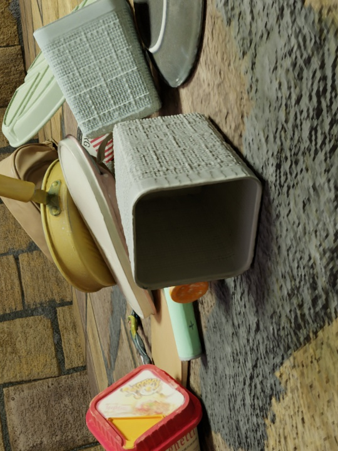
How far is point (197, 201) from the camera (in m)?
0.40
